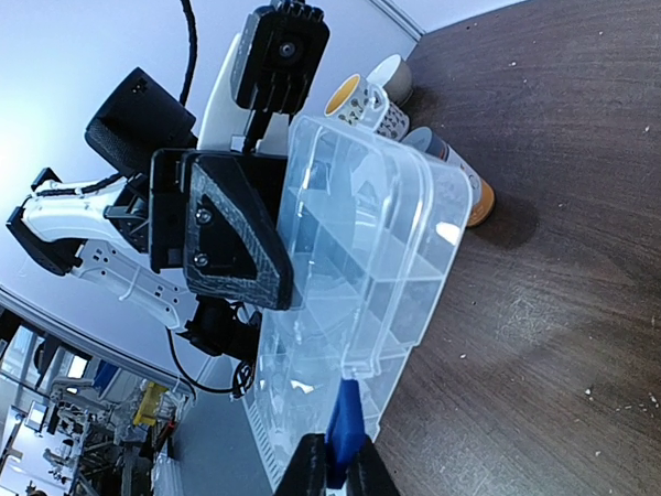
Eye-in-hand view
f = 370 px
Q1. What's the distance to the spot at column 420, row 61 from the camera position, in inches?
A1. 27.4

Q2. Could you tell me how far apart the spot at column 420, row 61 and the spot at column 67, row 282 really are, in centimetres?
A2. 87.6

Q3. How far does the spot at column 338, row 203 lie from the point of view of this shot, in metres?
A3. 0.093

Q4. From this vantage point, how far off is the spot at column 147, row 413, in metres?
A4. 0.887

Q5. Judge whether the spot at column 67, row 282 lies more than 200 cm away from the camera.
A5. No

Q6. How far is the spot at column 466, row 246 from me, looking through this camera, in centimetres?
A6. 36.9

